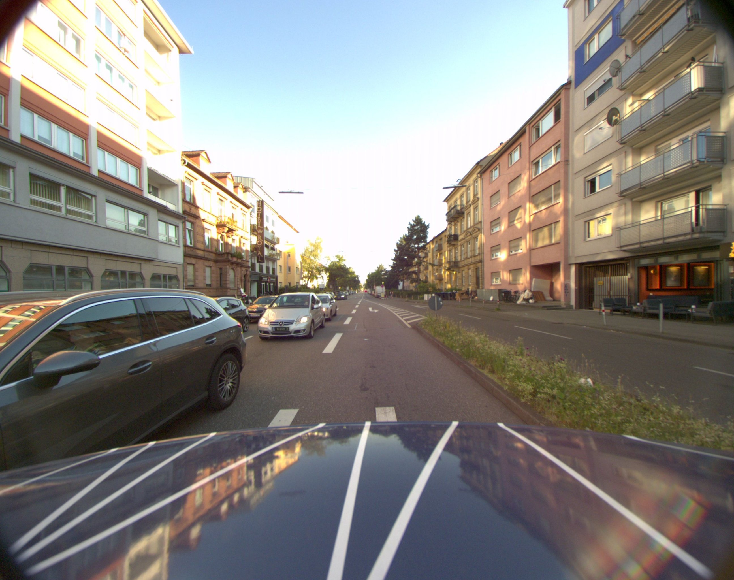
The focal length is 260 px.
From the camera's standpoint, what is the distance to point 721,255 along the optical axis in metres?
10.1

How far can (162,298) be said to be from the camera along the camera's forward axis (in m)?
19.8

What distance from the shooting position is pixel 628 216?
45.3 feet

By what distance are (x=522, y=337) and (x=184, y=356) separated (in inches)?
391

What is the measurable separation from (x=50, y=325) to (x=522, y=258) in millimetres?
27273

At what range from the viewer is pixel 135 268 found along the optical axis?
57.3 feet

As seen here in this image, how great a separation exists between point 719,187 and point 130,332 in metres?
19.2

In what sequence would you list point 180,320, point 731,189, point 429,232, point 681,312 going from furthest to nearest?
1. point 429,232
2. point 681,312
3. point 731,189
4. point 180,320

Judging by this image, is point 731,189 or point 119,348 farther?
point 731,189

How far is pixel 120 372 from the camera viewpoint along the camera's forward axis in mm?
2174

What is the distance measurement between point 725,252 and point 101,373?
1810cm

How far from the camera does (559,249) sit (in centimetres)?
1849

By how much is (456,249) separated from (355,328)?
33680 millimetres

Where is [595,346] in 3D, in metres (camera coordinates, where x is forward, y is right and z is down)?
(7.78, 6.85, 1.62)

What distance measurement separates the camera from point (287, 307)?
10295mm

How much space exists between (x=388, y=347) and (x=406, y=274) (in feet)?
137

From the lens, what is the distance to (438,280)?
50508 millimetres

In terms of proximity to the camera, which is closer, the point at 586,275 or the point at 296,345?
the point at 296,345

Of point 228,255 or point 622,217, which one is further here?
point 228,255

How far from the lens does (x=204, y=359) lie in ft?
10.4

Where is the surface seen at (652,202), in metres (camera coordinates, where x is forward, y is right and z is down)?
(13.09, 14.42, -4.58)

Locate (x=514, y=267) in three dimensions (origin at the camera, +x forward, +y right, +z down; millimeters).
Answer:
(24839, 14025, -2449)

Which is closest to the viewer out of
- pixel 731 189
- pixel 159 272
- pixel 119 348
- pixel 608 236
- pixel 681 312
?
pixel 119 348
